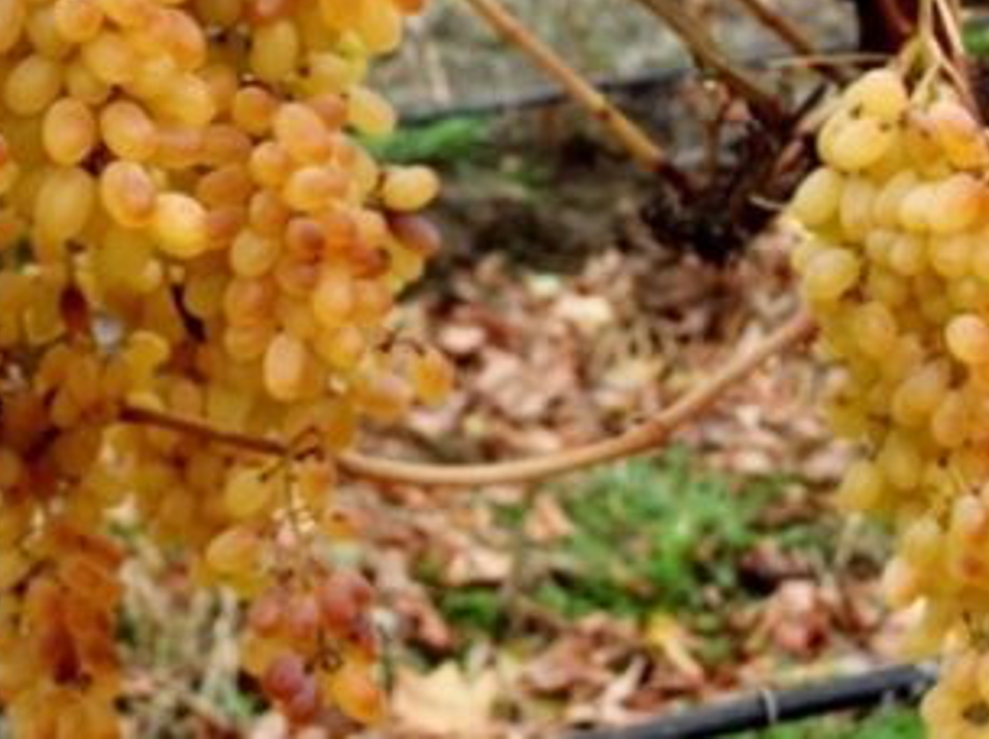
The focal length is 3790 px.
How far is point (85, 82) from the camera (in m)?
1.06
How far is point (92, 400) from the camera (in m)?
1.24
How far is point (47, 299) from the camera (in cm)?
123.5
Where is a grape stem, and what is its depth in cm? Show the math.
Pixel: (539, 461)
Opposite edges: (124, 416), (812, 332)
Apparent size = sqrt((812 - 124)**2 + (416 - 332)**2) = 693 px
Actual size ~ 25.8 cm
Depth = focal length * actual size / apparent size = 3790 * 25.8 / 693 = 141.1 cm
